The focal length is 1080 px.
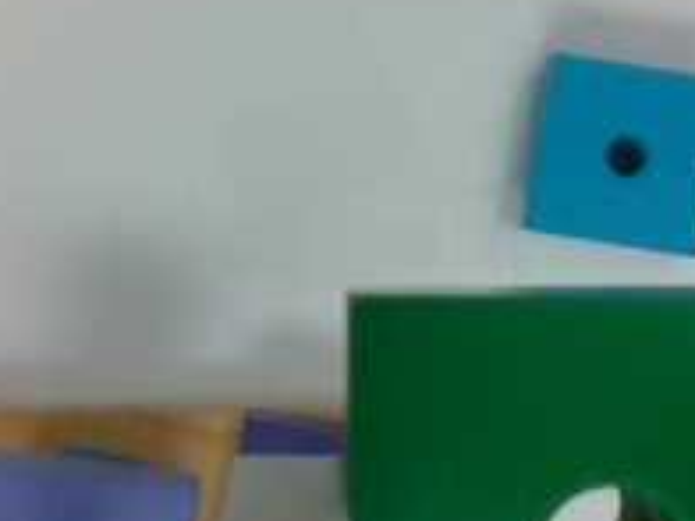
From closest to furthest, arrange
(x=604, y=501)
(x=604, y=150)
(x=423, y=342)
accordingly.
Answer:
1. (x=423, y=342)
2. (x=604, y=150)
3. (x=604, y=501)

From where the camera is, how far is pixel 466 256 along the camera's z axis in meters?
0.452

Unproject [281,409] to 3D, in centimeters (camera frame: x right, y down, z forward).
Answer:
(-2.7, 6.1, 45.1)

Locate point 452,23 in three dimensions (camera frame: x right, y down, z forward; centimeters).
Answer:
(4.3, -9.8, 44.5)

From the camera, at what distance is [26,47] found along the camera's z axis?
0.434m

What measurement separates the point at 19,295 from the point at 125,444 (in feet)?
0.245

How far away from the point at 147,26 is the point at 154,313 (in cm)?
11.7

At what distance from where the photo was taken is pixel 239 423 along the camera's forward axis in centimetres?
43.1

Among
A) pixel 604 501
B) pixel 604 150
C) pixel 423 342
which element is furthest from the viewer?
pixel 604 501

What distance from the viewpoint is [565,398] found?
112 mm

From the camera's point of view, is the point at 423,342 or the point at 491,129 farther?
the point at 491,129

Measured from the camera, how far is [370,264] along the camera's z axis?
1.475ft

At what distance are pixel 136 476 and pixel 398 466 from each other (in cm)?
26.8

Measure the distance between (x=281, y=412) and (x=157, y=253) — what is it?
82mm

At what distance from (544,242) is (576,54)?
8.0 cm

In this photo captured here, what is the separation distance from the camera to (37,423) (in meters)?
0.428

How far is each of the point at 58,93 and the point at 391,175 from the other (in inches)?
5.50

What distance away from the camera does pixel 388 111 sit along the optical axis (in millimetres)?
446

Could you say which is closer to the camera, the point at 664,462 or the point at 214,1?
the point at 664,462

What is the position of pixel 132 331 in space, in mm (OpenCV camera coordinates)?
(-88, 29, 444)

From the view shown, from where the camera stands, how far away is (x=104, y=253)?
1.449 ft

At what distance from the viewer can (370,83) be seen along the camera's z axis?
17.50 inches

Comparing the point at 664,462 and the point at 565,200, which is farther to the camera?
the point at 565,200
